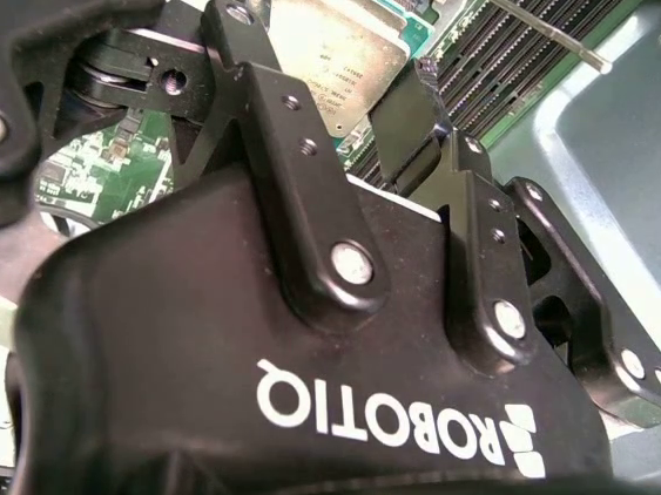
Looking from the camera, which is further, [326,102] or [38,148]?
[326,102]

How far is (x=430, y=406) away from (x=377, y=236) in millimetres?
33

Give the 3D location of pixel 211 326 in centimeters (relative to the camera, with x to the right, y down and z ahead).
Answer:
(-1.6, 1.0, 6.2)

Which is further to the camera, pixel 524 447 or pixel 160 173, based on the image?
pixel 160 173

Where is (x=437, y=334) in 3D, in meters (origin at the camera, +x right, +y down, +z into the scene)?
(0.018, 0.015, 0.081)

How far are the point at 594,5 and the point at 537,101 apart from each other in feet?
0.127

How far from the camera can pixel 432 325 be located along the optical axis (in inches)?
3.23

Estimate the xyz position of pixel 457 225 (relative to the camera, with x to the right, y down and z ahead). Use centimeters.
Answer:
(2.7, -0.5, 10.0)

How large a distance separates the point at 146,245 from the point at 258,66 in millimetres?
48

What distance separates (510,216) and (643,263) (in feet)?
0.194

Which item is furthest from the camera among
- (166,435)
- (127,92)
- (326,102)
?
(326,102)

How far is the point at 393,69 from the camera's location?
0.151m

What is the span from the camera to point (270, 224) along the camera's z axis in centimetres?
7.6

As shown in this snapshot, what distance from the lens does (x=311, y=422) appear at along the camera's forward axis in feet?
0.197

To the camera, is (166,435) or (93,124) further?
(93,124)

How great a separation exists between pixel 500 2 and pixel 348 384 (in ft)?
0.394

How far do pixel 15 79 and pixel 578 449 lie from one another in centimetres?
10.9

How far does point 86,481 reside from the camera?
0.048 metres

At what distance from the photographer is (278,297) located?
0.070m

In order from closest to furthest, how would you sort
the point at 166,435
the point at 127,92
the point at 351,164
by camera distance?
1. the point at 166,435
2. the point at 127,92
3. the point at 351,164

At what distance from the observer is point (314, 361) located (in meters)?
0.066

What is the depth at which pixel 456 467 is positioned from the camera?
0.219 feet

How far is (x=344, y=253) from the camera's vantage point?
7.0cm
